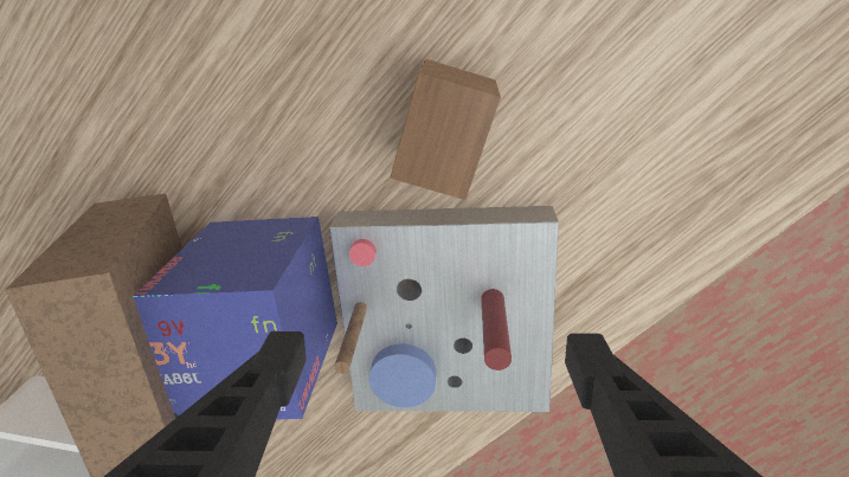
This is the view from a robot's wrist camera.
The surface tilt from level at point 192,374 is 0°.
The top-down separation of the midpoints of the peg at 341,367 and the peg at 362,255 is 44mm.
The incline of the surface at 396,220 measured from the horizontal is 89°.
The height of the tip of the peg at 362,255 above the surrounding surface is 6mm.
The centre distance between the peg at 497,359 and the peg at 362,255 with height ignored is 92mm.
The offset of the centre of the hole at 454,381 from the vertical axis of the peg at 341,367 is 90mm.
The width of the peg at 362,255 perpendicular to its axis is 17mm.
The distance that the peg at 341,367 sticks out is 63mm.
